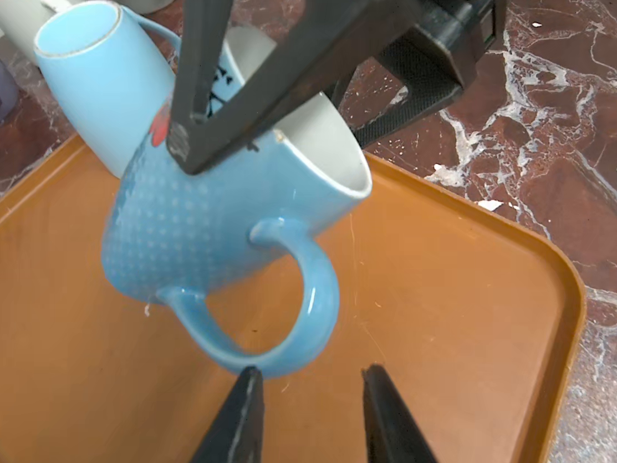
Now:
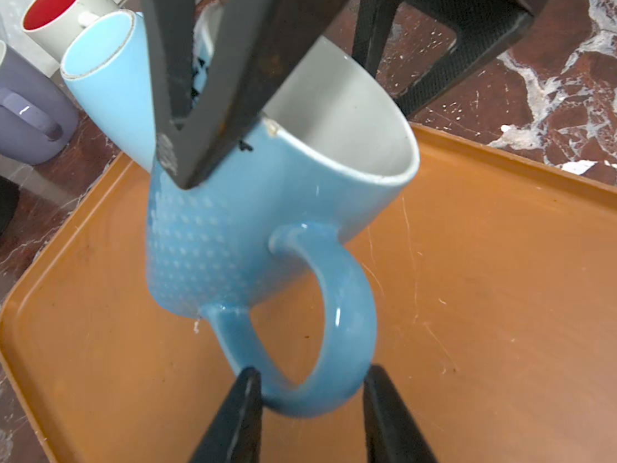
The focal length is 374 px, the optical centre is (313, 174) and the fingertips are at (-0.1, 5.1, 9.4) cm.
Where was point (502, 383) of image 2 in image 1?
[421, 374]
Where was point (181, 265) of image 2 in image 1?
[156, 245]
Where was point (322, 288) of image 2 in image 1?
[303, 272]
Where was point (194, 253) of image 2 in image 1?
[174, 235]
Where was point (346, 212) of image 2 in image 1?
[317, 214]
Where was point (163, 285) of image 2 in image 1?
[128, 265]
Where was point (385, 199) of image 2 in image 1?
[345, 209]
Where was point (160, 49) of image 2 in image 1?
[196, 55]
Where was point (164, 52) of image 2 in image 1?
[199, 59]
